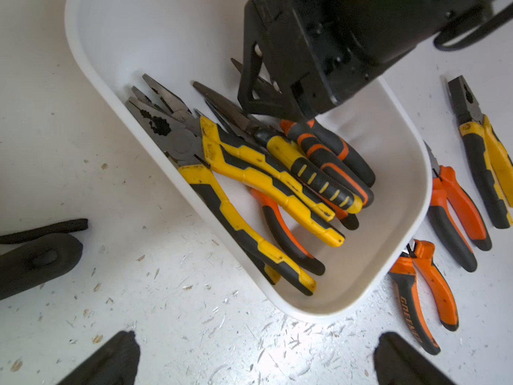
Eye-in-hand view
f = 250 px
Tell me whether the white storage box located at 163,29 is above or below the gripper axis in the wrist view, and how far. (Unit: cm) Answer: up 11.3
In the approach direction, what's the distance between the fingertips and the dark handle located at 47,257? (Unit: cm) Answer: 6.6
From the tips of the fingers, how far forward along the approach axis is the white storage box? (Unit: cm) Answer: 17.6
The yellow-and-black-handled steel pliers located at 495,177: left or right of the hand? Answer: right
How much approach distance remains between the fingertips and the yellow-and-black-handled steel pliers located at 495,177? (Unit: cm) Answer: 22.5
